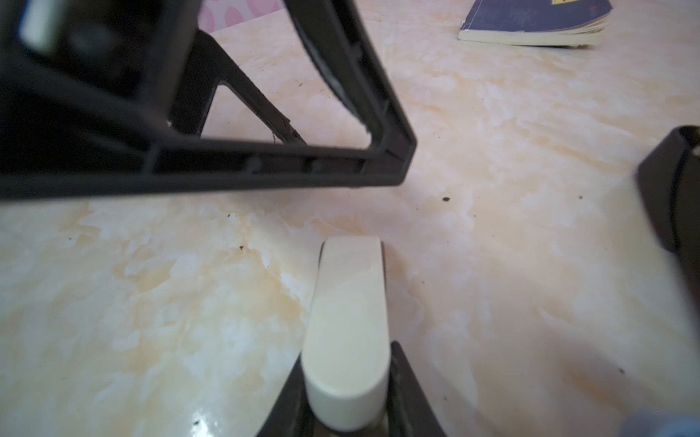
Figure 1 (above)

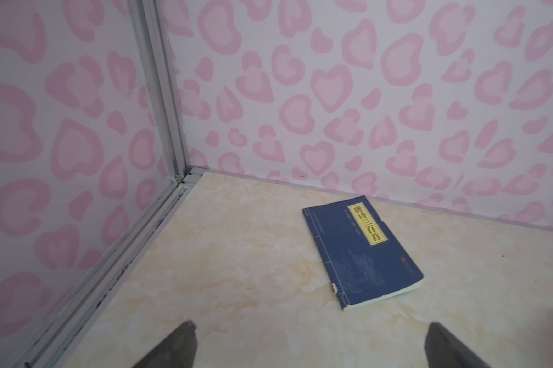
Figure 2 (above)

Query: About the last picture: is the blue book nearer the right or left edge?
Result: right
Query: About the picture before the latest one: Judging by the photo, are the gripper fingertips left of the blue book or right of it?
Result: left
